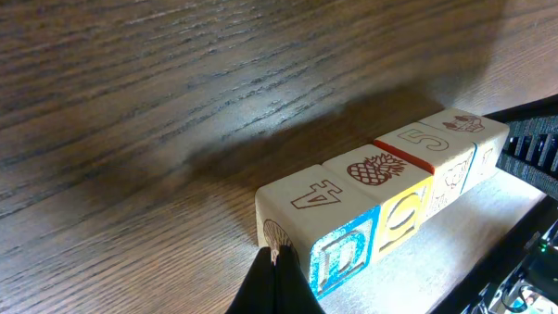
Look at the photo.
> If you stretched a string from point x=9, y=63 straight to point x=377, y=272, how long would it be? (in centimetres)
21.2
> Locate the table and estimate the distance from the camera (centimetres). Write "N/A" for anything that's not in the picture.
x=120, y=99, 6.8 cm
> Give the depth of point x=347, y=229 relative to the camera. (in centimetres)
9.1
